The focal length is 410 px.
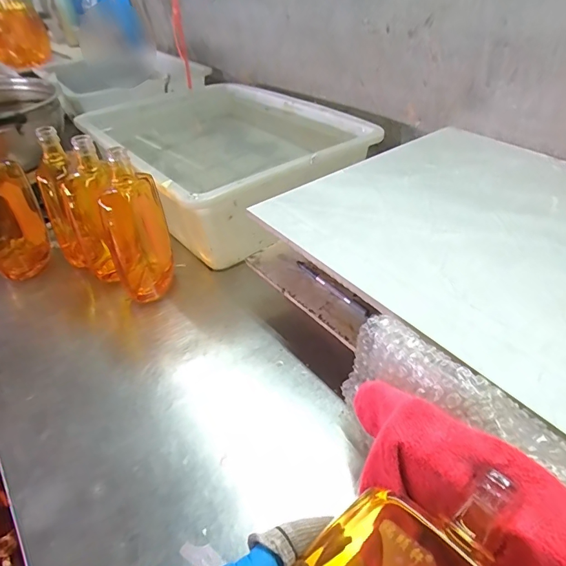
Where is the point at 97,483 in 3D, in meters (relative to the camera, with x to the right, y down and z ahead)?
(-0.168, 0.181, 0.375)

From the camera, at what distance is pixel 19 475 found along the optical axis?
38.3cm

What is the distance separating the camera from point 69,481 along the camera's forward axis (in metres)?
0.378

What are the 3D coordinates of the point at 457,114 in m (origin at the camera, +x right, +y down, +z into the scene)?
(0.287, -0.277, 0.680)

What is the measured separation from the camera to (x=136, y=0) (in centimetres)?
171.6

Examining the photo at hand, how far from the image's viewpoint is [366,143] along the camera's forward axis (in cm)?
69.3

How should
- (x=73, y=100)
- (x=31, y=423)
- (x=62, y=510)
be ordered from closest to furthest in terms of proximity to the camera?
(x=62, y=510) < (x=31, y=423) < (x=73, y=100)

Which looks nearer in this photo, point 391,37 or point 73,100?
point 391,37

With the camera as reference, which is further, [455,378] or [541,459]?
[455,378]

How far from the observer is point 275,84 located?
3.422 feet

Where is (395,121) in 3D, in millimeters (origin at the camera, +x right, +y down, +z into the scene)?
(214, -307, 787)

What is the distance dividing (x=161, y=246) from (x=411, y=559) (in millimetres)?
510

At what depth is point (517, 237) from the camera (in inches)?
17.29

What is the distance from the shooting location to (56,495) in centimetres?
36.8

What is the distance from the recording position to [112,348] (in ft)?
1.691

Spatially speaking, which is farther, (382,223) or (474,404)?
(382,223)

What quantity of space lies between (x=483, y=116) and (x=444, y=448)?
58.5cm

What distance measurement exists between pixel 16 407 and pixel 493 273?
1.673 feet

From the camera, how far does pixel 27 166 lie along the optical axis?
30.37 inches

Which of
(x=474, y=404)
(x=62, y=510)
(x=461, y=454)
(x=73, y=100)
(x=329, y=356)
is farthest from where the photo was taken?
(x=73, y=100)

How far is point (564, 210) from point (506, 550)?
0.403m

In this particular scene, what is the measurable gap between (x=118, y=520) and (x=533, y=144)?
2.287 ft

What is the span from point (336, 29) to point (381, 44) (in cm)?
11.4
